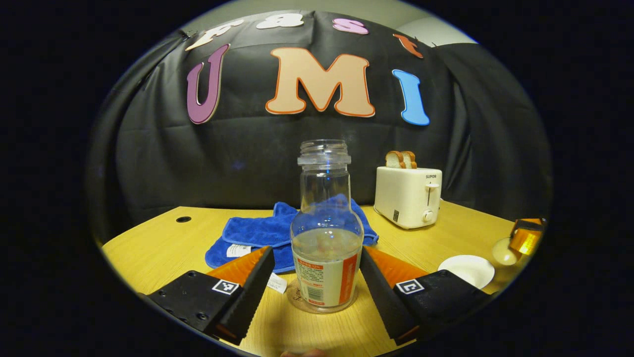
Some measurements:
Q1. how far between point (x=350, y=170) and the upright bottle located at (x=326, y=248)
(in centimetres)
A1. 41.3

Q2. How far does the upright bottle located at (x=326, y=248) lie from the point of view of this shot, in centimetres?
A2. 9.9

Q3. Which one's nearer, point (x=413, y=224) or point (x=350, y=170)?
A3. point (x=413, y=224)

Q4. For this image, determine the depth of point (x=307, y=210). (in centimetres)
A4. 11.3

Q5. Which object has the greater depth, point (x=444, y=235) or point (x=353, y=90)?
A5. point (x=353, y=90)

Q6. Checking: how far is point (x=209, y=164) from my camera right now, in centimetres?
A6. 42.9

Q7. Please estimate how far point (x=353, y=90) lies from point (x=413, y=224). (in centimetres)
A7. 47.9

